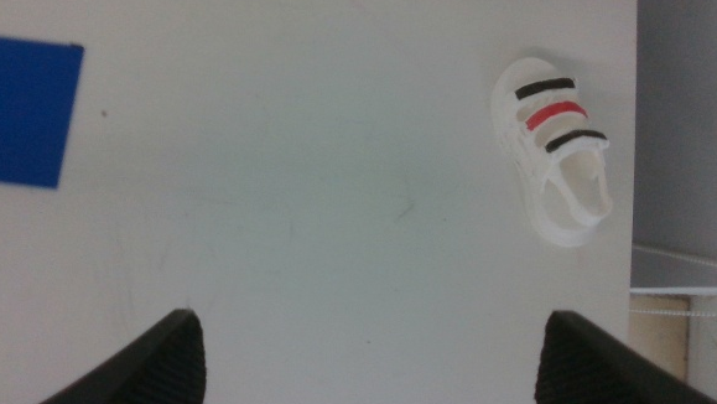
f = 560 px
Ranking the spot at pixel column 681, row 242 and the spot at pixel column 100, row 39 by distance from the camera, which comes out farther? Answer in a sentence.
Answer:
The spot at pixel column 681, row 242 sits farther back.
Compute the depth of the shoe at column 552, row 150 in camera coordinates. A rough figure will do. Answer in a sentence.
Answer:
The camera is 35cm from the shoe at column 552, row 150.
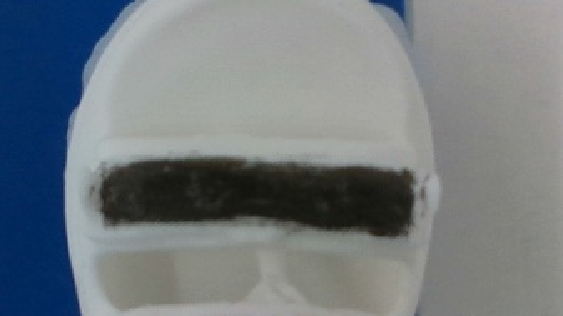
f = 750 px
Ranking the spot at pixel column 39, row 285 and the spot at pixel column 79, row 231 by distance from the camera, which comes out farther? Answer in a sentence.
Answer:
The spot at pixel column 39, row 285 sits farther back.
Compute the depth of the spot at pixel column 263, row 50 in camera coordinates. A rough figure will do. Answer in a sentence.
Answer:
The camera is 10cm from the spot at pixel column 263, row 50.
